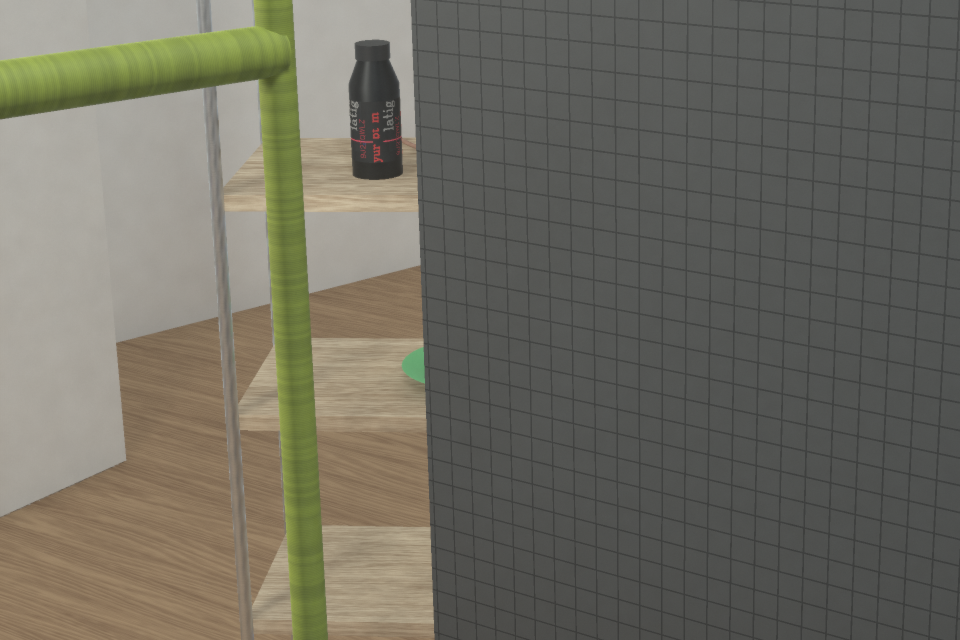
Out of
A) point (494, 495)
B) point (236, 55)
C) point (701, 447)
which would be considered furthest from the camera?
point (494, 495)

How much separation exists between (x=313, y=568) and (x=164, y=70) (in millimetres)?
148

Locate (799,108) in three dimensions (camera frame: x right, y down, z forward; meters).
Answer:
(0.114, -0.075, 0.722)

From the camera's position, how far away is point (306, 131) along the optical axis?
4007 mm

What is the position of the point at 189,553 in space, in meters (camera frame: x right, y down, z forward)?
(-0.420, 0.338, 2.930)

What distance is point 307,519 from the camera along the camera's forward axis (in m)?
0.547

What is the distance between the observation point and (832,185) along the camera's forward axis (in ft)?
2.372

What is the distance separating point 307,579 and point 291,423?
4.6 centimetres

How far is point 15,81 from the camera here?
1.502ft

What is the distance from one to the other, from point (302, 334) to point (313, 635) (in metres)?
0.087

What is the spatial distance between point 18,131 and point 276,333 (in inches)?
99.56

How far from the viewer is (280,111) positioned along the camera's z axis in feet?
1.679

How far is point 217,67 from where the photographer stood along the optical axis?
0.493 meters

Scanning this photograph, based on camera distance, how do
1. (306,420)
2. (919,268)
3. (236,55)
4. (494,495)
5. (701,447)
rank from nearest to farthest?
(236,55) < (306,420) < (919,268) < (701,447) < (494,495)

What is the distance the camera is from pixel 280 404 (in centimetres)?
53.9

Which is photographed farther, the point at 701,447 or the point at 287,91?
the point at 701,447

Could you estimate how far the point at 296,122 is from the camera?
1.691 feet

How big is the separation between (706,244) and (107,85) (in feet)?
1.103

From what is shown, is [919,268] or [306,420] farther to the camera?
[919,268]

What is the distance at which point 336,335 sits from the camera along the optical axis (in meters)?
3.846

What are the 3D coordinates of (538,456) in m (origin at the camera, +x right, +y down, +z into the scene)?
(0.024, 0.056, 0.838)

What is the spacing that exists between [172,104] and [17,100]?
339.1 centimetres

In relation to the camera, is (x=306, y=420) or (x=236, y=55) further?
(x=306, y=420)
